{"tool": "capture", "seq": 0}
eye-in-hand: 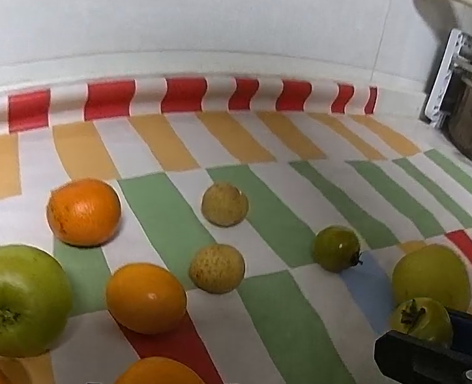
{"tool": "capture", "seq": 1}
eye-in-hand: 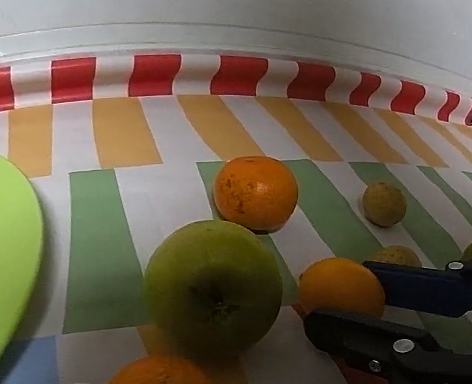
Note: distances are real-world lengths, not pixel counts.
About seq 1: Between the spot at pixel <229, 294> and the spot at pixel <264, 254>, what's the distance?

0.020 m

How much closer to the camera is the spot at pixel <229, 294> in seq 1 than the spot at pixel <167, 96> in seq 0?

0.259 m

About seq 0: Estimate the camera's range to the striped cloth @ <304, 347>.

0.187 m

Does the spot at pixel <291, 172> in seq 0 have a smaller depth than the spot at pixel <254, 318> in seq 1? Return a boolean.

False

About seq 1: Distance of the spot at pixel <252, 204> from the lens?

0.191 m

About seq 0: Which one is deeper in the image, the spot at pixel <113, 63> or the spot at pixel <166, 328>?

The spot at pixel <113, 63>

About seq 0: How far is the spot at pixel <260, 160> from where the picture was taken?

0.344 m

